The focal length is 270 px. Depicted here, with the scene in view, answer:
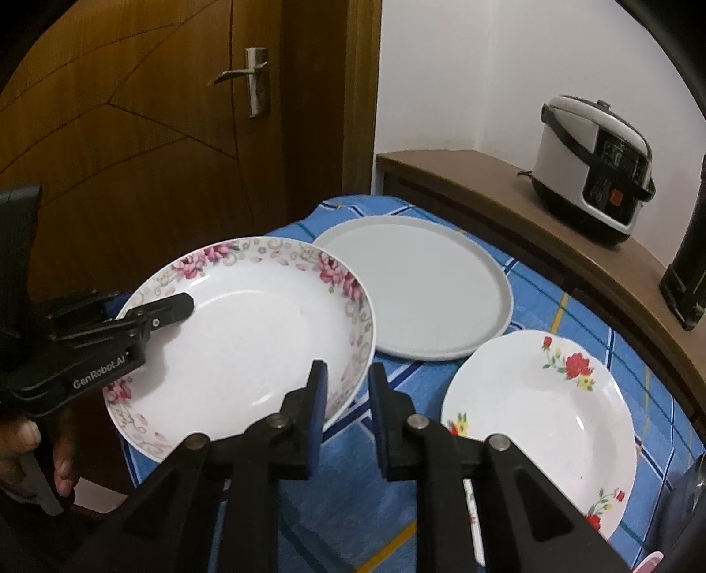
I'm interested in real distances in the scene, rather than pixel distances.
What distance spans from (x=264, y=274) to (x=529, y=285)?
0.27 metres

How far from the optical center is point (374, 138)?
1.296 feet

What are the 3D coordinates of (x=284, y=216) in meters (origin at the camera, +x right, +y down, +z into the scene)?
(-0.150, -0.207, 0.632)

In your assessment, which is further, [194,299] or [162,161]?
[162,161]

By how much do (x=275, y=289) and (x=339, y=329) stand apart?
0.06 m

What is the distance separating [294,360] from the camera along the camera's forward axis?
158 mm

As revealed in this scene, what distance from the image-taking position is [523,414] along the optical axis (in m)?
0.15

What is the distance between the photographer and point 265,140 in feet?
1.58

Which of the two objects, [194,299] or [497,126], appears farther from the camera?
[497,126]

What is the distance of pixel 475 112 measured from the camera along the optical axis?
52.7 centimetres

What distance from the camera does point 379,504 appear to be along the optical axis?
0.373 ft

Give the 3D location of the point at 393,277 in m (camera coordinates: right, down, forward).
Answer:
(0.045, -0.021, 0.248)

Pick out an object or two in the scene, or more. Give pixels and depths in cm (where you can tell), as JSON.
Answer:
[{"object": "pink-flowered deep plate", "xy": [247, 326], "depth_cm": 17.3}, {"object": "rice cooker", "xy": [591, 168]}, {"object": "plain grey flat plate", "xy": [424, 291], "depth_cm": 23.5}, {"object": "wooden door", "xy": [133, 154]}, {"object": "blue cloth", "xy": [362, 498], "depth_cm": 11.6}, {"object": "wooden counter", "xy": [552, 238], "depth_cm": 26.2}]

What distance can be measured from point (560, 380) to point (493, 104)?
730 millimetres

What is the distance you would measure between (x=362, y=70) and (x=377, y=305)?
1.178 feet

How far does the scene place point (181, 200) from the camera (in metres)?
0.43

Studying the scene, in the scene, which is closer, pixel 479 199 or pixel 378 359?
pixel 378 359

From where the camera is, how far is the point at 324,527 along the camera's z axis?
0.10 metres
